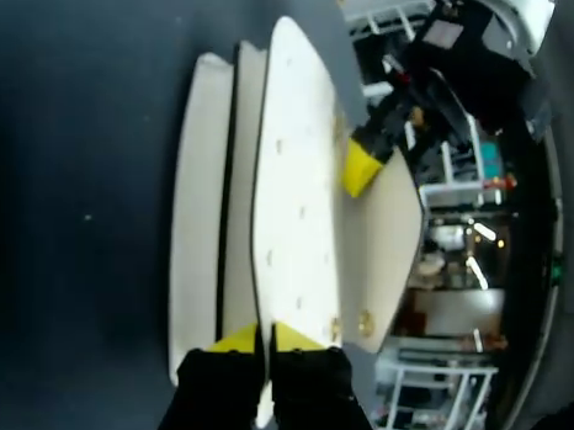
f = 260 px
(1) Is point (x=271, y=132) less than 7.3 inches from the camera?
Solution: yes
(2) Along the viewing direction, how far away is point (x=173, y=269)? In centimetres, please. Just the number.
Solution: 11.9
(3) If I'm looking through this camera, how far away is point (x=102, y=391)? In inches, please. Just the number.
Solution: 3.0
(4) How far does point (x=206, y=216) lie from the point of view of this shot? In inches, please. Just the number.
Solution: 5.4
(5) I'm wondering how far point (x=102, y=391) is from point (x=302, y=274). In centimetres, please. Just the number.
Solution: 11.6
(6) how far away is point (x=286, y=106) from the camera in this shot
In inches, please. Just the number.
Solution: 4.7
